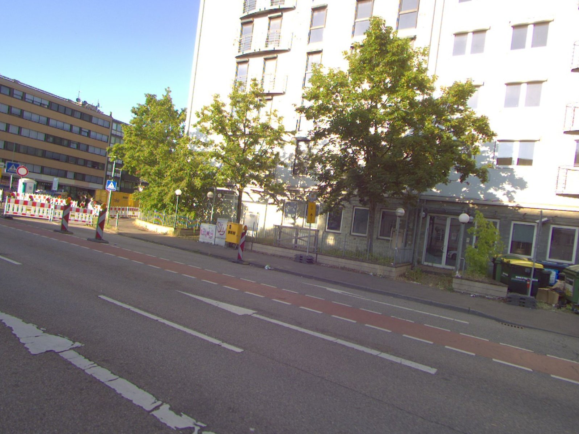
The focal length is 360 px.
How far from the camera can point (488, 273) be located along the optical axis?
1519cm

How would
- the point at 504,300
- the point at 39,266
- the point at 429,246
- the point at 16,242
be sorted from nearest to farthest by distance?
the point at 39,266
the point at 16,242
the point at 504,300
the point at 429,246

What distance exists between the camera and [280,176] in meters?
23.8

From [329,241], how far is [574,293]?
40.2 ft

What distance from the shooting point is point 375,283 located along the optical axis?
41.3ft

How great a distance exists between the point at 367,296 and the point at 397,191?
7882 millimetres

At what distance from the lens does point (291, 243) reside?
60.8 ft

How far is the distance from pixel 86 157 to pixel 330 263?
70.3 m

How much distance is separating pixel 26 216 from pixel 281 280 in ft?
58.7

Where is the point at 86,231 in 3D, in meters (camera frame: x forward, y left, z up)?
(18.93, 10.85, -0.74)

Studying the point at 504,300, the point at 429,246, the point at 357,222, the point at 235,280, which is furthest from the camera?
the point at 357,222

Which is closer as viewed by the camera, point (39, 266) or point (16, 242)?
point (39, 266)

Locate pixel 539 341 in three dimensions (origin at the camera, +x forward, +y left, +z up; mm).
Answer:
(7456, -5214, -2502)

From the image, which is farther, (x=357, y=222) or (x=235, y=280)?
(x=357, y=222)

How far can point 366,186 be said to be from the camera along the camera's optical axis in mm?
13943

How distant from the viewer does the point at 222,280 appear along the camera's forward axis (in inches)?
361

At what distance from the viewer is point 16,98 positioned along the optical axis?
6133 cm

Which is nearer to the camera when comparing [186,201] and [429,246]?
[429,246]

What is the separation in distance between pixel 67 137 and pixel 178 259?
68225 millimetres

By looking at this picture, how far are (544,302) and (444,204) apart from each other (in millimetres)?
7204

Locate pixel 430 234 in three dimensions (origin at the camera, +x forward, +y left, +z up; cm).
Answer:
(1922, -755, -94)

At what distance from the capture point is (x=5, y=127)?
192 feet

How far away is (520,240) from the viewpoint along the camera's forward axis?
56.4ft
